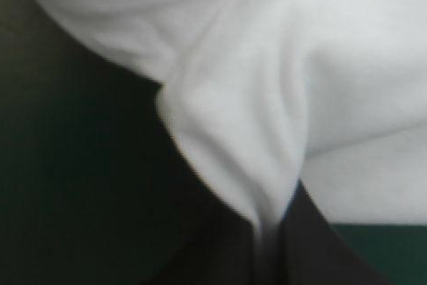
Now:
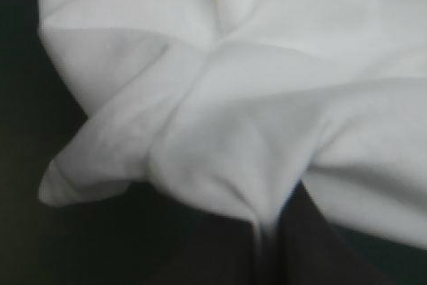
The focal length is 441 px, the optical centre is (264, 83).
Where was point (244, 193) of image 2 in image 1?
moved
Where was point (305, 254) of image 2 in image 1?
on the gripper
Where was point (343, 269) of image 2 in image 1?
on the gripper
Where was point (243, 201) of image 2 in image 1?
moved
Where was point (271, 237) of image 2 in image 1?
on the gripper
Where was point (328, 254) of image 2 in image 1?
on the gripper
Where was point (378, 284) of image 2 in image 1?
on the gripper
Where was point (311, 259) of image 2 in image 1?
on the gripper
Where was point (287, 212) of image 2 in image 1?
on the gripper
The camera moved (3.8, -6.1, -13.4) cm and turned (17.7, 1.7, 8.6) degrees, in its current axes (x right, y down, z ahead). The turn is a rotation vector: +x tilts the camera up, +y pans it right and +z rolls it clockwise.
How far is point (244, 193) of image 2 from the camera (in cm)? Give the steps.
Match in image 1: it moved, so can't triangulate
Depth by eye ≈ 9.9 cm
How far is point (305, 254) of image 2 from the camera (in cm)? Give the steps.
Match in image 1: it moves with the camera, so can't triangulate
Depth by eye ≈ 7.7 cm
